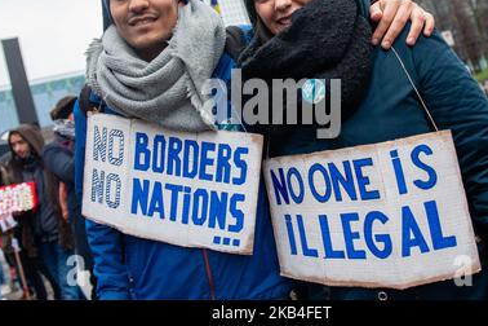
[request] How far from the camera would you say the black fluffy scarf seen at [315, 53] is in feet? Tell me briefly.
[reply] About 4.0 feet from the camera.
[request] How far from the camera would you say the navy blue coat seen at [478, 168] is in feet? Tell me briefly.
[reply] About 3.8 feet from the camera.
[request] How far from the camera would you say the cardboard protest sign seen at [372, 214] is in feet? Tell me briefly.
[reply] About 4.0 feet from the camera.
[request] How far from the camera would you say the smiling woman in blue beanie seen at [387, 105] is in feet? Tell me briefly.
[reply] About 3.9 feet from the camera.
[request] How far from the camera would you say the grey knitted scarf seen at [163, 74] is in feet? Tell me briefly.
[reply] About 4.3 feet from the camera.
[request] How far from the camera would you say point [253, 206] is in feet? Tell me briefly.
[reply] About 4.4 feet from the camera.
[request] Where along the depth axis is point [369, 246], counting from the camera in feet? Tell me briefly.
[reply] Looks like 4.0 feet.
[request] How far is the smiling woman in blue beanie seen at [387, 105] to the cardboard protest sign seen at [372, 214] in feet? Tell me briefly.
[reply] Looks like 0.8 feet.
